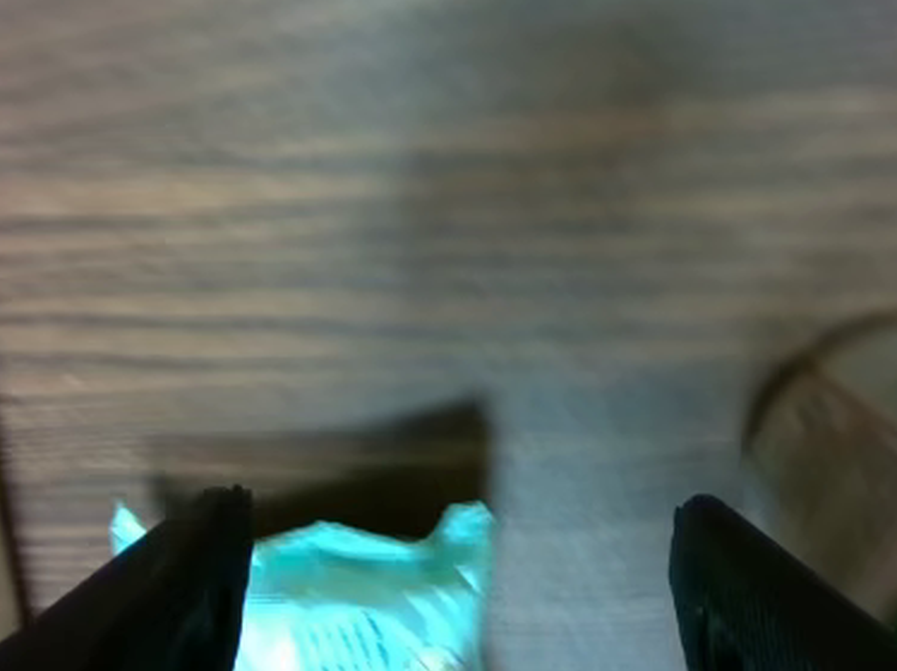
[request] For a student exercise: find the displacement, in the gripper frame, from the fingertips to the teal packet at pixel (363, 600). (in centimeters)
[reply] left 2.0 centimeters, down 5.4 centimeters, forward 3.6 centimeters
